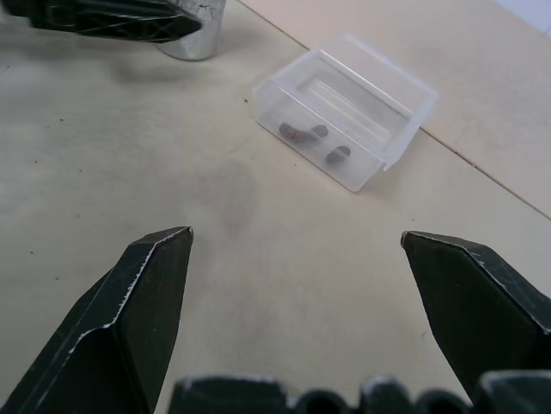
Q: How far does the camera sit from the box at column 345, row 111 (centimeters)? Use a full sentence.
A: Looking through the camera, the box at column 345, row 111 is about 28.3 centimetres away.
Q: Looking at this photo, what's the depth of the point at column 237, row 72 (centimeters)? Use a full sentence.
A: The depth at the point at column 237, row 72 is 28.0 centimetres.
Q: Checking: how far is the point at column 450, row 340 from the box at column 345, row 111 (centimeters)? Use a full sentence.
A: The distance from the point at column 450, row 340 to the box at column 345, row 111 is 23.2 centimetres.
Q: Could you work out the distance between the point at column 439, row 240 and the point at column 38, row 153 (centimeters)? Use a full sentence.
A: In the real scene, the point at column 439, row 240 and the point at column 38, row 153 are separated by 21.2 centimetres, point to point.
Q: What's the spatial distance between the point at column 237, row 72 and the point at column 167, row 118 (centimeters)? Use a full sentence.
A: The point at column 237, row 72 and the point at column 167, row 118 are 8.1 centimetres apart.
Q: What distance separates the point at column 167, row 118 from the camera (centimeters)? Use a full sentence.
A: Relative to the camera, the point at column 167, row 118 sits at a depth of 23.3 centimetres.
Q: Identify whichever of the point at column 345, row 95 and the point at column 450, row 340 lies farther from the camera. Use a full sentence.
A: Between the point at column 345, row 95 and the point at column 450, row 340, the one lying at greater depth is the point at column 345, row 95.
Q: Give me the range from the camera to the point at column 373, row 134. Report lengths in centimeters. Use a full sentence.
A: From the viewpoint of this photo, the point at column 373, row 134 is 27.9 centimetres away.
